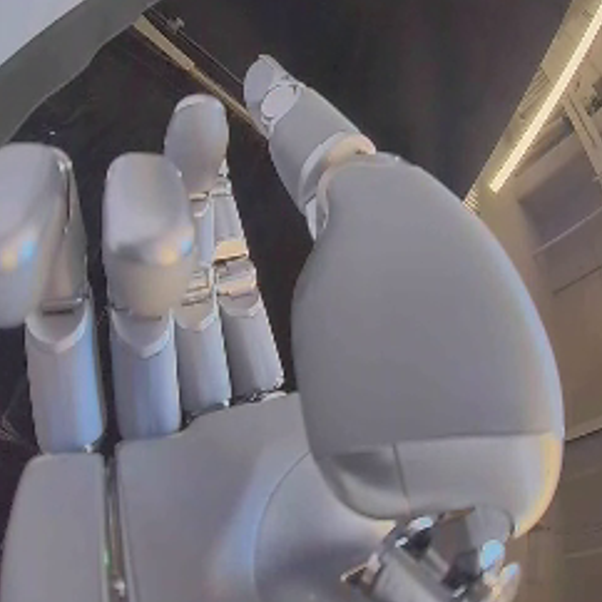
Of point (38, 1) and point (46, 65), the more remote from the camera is point (46, 65).
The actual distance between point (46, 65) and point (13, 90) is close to 0.034m.
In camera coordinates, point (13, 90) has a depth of 0.166m.
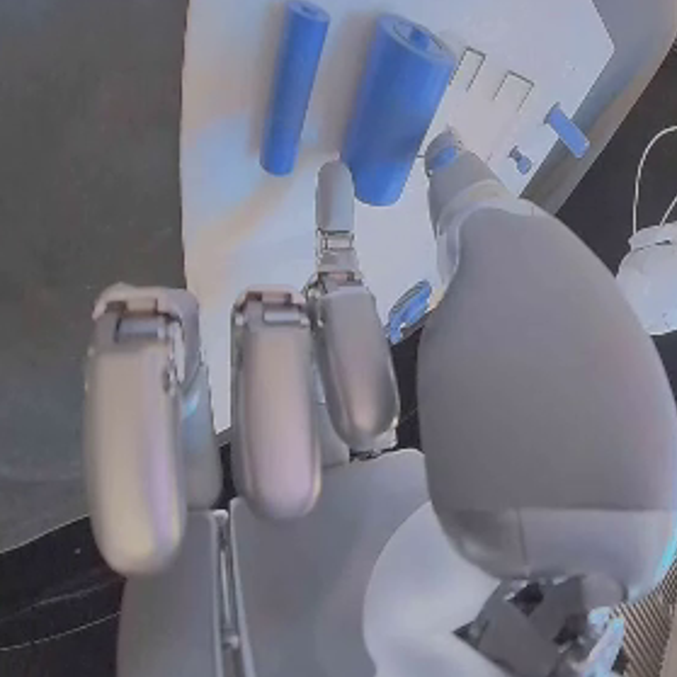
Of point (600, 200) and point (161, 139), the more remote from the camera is point (600, 200).
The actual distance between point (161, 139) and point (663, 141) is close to 0.880m.
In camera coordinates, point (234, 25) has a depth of 0.077m.
